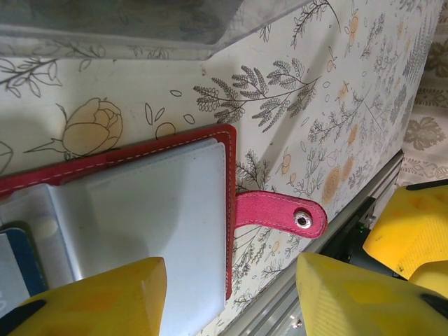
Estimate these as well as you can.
What horizontal-and-vertical displacement aligns the gripper with the blue card at [14, 262]? Give it in inches.

Left by 2.2 in; up by 0.8 in

